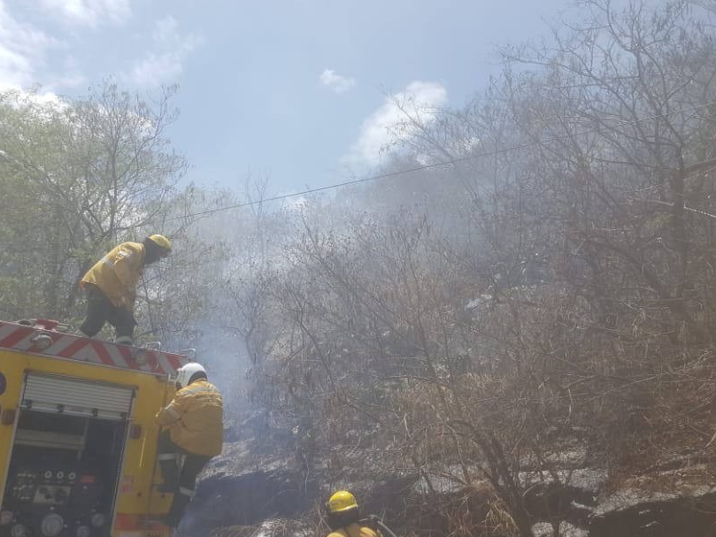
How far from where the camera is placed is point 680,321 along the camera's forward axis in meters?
6.26

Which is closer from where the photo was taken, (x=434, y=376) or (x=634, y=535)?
(x=634, y=535)

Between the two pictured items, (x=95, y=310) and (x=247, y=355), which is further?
(x=247, y=355)

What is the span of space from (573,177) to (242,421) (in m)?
7.65

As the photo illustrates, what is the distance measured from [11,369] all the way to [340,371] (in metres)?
6.18

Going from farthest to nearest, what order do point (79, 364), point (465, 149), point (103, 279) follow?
point (465, 149), point (103, 279), point (79, 364)

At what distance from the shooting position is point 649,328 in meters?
6.53

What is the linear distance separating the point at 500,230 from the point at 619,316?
3.83m

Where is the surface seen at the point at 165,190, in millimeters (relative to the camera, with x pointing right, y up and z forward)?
(-4673, 1904, 17208)

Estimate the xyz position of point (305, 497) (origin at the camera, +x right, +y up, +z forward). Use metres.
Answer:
(-0.70, -3.14, 9.69)

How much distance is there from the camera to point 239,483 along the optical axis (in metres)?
10.9

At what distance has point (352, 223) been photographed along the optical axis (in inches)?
537

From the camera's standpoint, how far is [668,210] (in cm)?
867

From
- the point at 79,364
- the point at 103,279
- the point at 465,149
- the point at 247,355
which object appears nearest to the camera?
the point at 79,364

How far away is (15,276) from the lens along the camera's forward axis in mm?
15724

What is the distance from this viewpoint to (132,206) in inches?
662

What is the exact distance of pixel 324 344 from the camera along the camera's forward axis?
36.6 feet

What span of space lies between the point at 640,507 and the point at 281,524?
193 inches

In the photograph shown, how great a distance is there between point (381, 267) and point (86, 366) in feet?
17.5

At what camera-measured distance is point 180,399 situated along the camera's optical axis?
5.60m

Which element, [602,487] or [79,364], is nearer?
[79,364]

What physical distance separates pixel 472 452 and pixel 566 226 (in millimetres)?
3460

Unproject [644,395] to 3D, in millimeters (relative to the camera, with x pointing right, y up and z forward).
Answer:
(2710, -1195, 6458)
